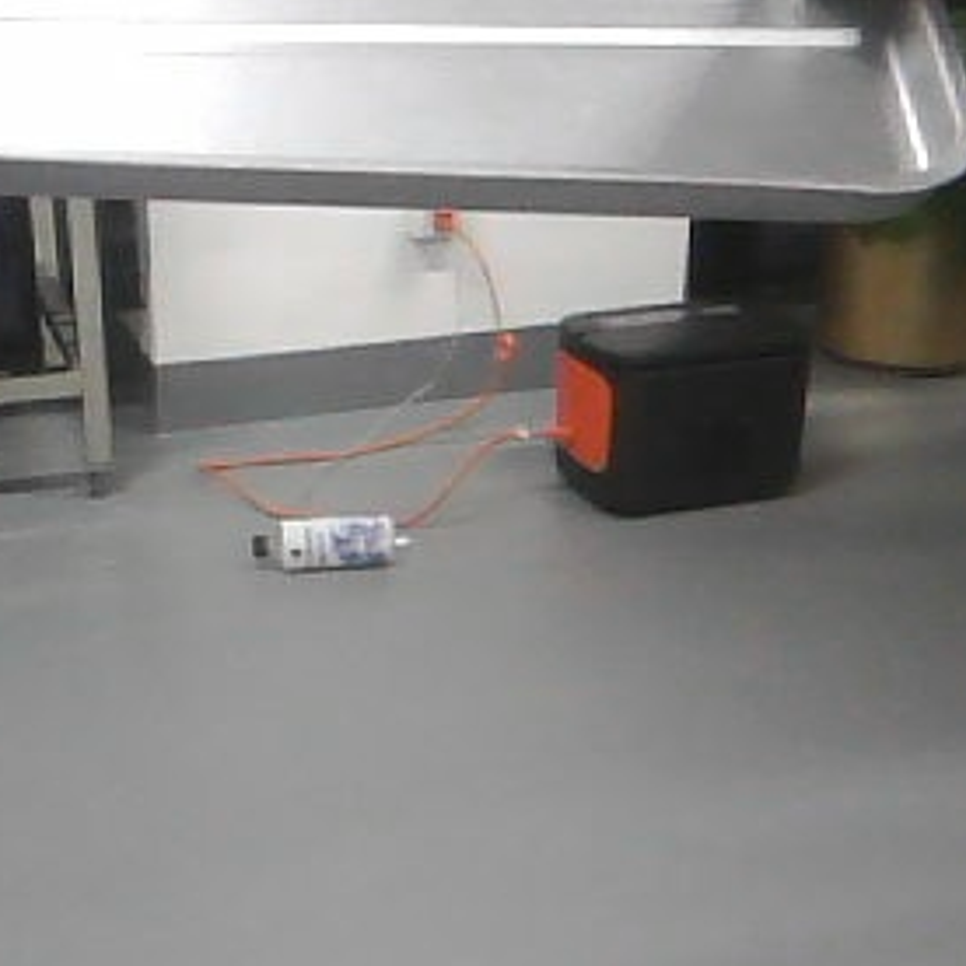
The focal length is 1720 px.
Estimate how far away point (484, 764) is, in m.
1.83
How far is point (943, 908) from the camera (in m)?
1.58
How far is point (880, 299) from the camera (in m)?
2.79
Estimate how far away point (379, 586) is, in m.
2.24
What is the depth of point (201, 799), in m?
1.81
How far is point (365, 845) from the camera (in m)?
1.69
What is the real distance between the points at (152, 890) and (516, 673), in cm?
54.5
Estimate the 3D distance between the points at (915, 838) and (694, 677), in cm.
31.2
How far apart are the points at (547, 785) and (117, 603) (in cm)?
65.8
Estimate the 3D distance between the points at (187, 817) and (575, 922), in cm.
42.5
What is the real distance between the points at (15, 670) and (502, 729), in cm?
56.5
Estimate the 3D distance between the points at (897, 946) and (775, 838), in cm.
16.8
